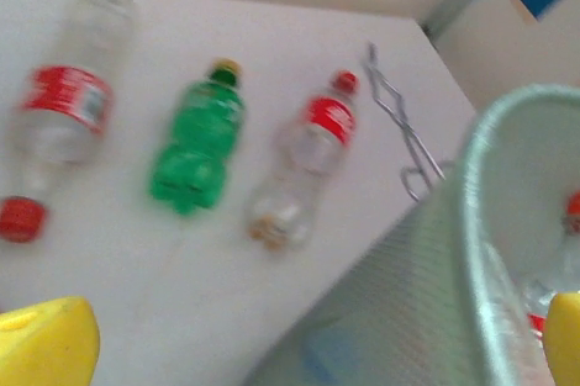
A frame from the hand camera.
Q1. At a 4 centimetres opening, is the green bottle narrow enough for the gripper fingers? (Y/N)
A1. N

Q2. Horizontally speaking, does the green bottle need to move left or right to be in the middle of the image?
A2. right

